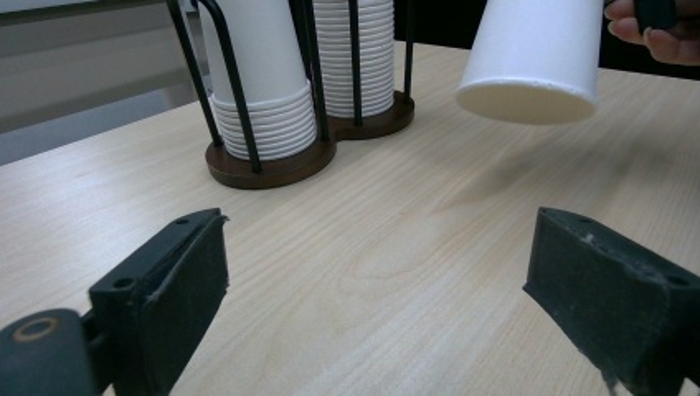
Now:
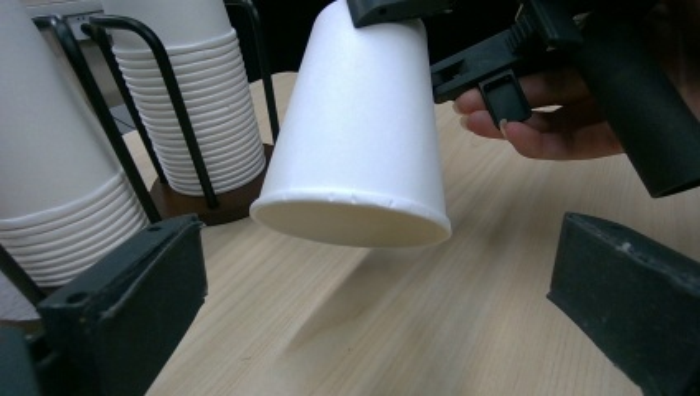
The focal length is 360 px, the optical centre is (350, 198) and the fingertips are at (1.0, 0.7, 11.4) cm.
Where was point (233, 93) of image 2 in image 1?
[385, 36]
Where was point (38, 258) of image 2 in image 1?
[262, 135]
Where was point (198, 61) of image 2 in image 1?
[371, 6]
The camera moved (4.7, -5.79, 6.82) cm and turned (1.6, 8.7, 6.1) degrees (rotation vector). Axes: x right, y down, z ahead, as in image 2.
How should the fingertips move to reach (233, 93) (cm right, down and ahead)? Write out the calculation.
In image 1: (385, 36)
Lens distortion: small
Corrected for the turn = (385, 36) rotated by (-1.6, -8.7, -6.1) degrees = (314, 48)
Parallax in x = 314 - 233 = 81 px
Pixels from centre = 314 - 350 = -36 px
Depth = (focal length * move right - pixels from centre * move ahead) / parallax = (360 * 4.7 - (-36) * 6.82) / 81 = (1692 - (-245.52)) / 81 = 1937.52 / 81 = 23.9 cm
Right of the camera = (x - centre x) * depth / focal length = (233 - 350) * 23.9 / 360 = -7.8 cm
Down from the camera = (y - centre y) * depth / focal length = (93 - 198) * 23.9 / 360 = -7.0 cm
Offset = (right, down, depth) - fingertips = (-7.8, -7.0, 23.9) - (1.0, 0.7, 11.4) = (-8.8, -7.7, 12.5) cm
Between the fingers? no
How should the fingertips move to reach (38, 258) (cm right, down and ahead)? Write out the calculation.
In image 1: (262, 135)
Lens distortion: small
Corrected for the turn = (262, 135) rotated by (-1.6, -8.7, -6.1) degrees = (196, 155)
Parallax in x = 196 - 38 = 158 px
Pixels from centre = 196 - 350 = -154 px
Depth = (focal length * move right - pixels from centre * move ahead) / parallax = (360 * 4.7 - (-154) * 6.82) / 158 = (1692 - (-1050.28)) / 158 = 2742.28 / 158 = 17.4 cm
Right of the camera: about -15.3 cm
Down from the camera: about 2.9 cm
Offset = (right, down, depth) - fingertips = (-15.3, 2.9, 17.4) - (1.0, 0.7, 11.4) = (-16.3, 2.2, 6.0) cm
Between the fingers? no
